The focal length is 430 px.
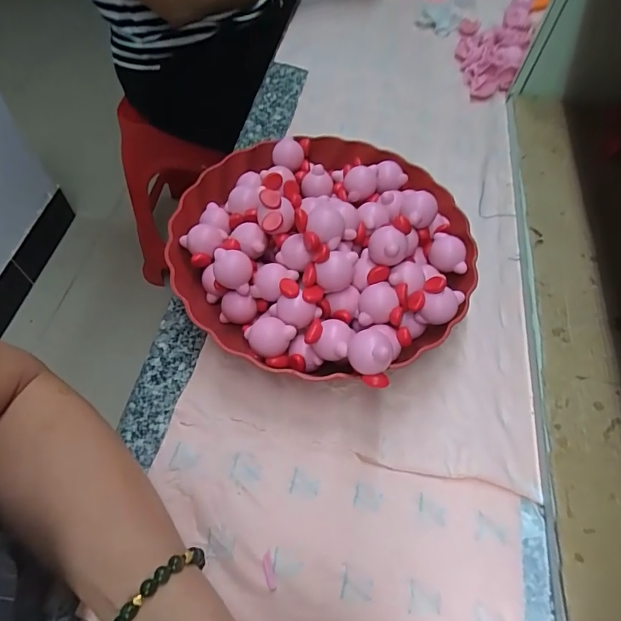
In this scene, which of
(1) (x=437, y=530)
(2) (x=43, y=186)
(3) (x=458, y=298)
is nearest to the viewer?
(1) (x=437, y=530)

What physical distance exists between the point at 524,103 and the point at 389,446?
471 mm

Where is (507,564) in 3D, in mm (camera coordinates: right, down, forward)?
(128, 165, 282)

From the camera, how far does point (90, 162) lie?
1196 millimetres

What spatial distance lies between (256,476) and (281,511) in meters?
0.03

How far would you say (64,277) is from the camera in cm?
133.0

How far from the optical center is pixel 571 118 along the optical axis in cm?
52.7

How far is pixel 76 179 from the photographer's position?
1.29 meters

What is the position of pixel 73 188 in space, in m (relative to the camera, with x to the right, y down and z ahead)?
(-0.727, -0.375, 1.327)

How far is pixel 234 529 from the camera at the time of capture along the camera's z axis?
28.2 centimetres

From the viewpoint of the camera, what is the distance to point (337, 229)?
1.079 feet

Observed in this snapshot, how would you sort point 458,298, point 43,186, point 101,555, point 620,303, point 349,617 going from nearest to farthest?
point 101,555 < point 349,617 < point 458,298 < point 620,303 < point 43,186

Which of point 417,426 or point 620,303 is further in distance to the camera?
point 620,303

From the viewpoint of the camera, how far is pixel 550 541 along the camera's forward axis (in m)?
0.29

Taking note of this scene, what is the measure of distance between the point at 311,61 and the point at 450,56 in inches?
7.85

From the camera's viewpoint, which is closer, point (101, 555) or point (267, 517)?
point (101, 555)

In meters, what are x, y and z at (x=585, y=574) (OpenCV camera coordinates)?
(0.168, 0.161, 0.265)

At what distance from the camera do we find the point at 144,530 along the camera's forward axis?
0.777 feet

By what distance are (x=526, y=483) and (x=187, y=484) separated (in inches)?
9.32

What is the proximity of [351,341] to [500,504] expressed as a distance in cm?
15.4

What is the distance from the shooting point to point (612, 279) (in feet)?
1.29

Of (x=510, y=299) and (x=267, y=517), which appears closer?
(x=267, y=517)

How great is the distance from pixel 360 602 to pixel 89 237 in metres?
1.43
